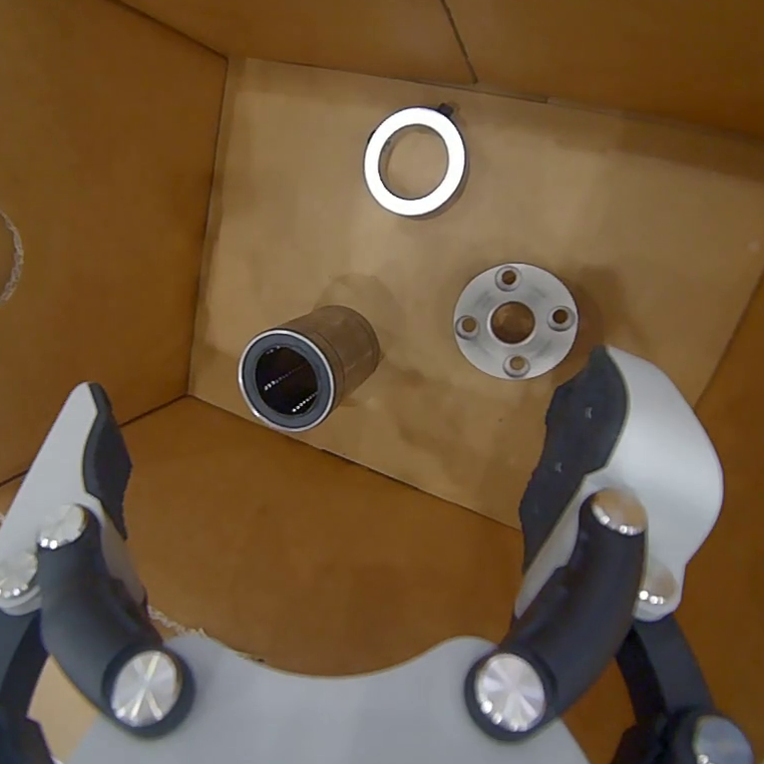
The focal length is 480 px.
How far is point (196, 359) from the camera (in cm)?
33.4
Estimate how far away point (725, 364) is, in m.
0.207
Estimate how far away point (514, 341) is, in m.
0.233
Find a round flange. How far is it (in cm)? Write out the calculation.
Location: (513, 314)
Edge pixels: (455, 306), (575, 336)
Span in pixels = √((575 - 455)² + (336 - 306)²) = 124 px
Physical span ≈ 5.7 cm
Depth = focal length · physical span / span in pixels = 480 · 5.7 / 124 = 22.1 cm
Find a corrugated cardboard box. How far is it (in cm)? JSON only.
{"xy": [90, 101], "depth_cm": 20.5}
